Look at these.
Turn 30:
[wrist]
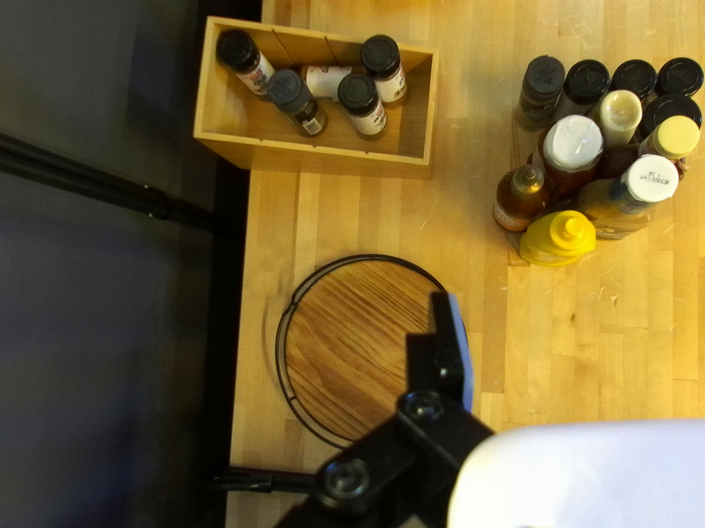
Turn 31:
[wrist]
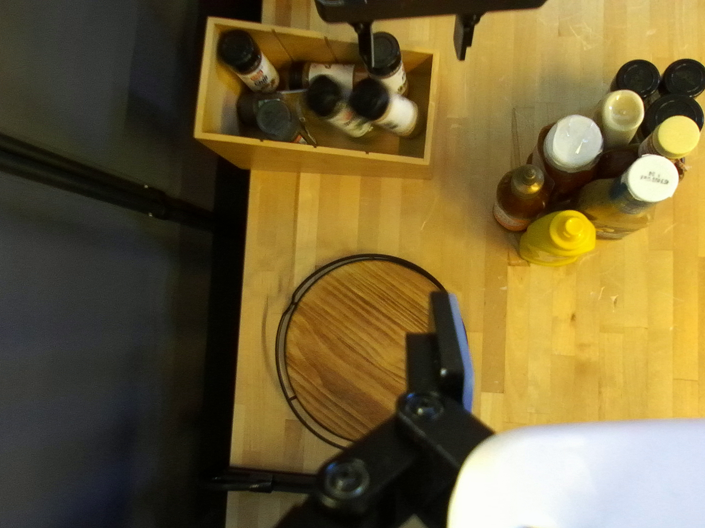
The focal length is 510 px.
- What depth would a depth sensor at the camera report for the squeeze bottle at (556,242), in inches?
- 19.9 inches
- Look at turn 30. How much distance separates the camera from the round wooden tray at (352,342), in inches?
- 25.6 inches
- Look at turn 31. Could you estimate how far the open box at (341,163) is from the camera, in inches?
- 25.5 inches
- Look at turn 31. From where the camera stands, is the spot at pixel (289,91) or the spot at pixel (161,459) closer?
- the spot at pixel (289,91)
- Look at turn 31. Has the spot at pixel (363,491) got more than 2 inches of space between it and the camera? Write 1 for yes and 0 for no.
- 1
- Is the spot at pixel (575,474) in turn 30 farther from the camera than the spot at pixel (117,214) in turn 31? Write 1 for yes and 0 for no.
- 0
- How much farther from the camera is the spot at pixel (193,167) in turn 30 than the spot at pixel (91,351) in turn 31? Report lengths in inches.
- 8.9 inches
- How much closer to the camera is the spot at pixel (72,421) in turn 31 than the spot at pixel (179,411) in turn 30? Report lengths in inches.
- 8.0 inches
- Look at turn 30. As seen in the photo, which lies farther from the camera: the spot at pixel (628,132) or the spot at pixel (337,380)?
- the spot at pixel (337,380)
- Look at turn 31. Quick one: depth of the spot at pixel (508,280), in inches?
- 25.3 inches
